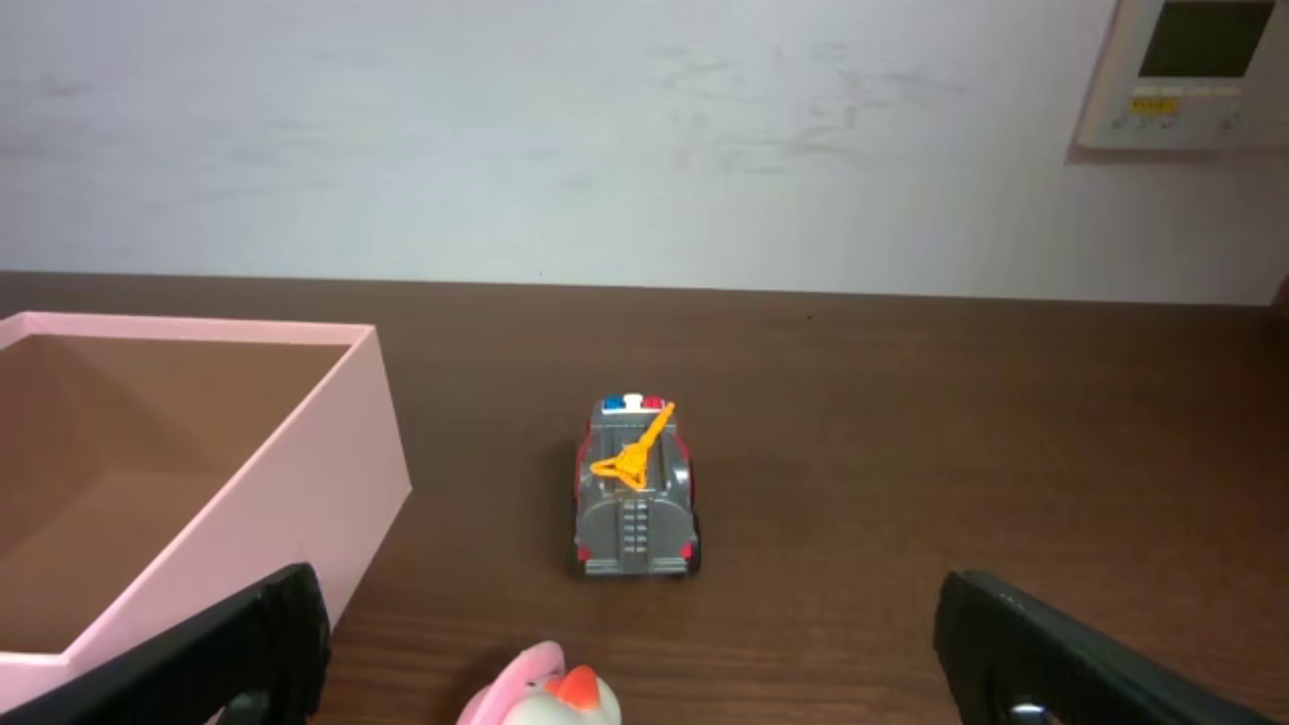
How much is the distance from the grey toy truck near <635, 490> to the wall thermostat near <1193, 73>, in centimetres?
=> Somewhere around 55.9 cm.
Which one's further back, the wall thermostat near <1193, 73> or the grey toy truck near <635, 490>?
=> The wall thermostat is further away.
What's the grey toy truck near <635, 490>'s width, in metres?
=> 0.051 m
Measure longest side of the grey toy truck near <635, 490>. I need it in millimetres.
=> It comes to about 83 mm.
